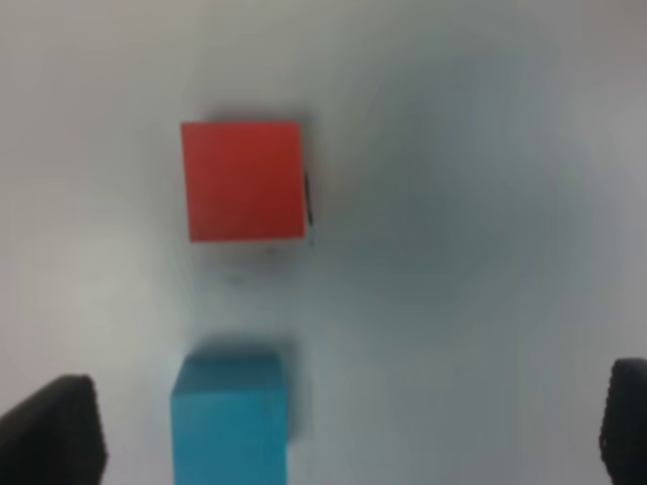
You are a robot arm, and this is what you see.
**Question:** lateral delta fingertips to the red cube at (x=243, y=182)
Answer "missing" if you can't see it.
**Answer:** 2.8 centimeters to the left

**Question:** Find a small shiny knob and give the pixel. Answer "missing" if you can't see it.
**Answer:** missing

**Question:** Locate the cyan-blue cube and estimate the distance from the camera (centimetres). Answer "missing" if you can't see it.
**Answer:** (x=230, y=419), 21.7 centimeters

